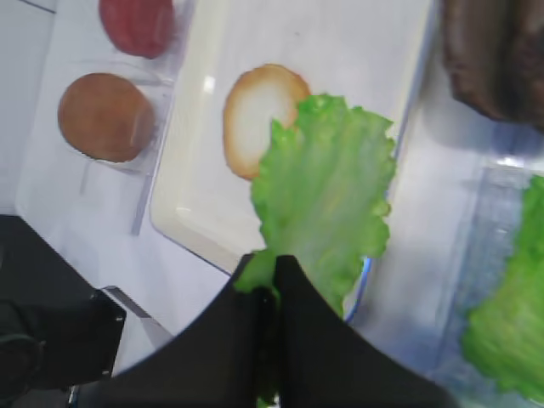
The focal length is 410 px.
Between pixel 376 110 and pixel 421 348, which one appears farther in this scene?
pixel 376 110

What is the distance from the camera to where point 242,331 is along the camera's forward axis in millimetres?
77

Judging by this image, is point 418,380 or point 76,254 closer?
point 418,380

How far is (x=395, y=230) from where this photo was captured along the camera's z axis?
26.7 cm

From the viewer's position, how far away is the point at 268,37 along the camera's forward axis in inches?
14.19

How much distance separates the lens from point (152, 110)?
469 mm

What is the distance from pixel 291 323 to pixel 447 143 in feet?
0.67

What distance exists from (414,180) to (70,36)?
2.121ft

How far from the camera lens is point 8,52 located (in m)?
0.72

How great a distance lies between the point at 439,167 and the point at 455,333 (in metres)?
0.10

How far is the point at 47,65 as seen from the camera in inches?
29.65

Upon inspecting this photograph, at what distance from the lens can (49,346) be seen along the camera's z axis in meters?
0.45

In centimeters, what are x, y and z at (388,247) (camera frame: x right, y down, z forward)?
(7.3, 3.7, 26.9)

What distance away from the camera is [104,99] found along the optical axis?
1.428 ft

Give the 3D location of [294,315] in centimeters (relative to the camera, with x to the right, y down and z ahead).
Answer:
(0.4, 2.5, 8.4)

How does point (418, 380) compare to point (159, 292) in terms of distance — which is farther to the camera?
point (159, 292)

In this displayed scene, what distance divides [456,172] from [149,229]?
0.34m
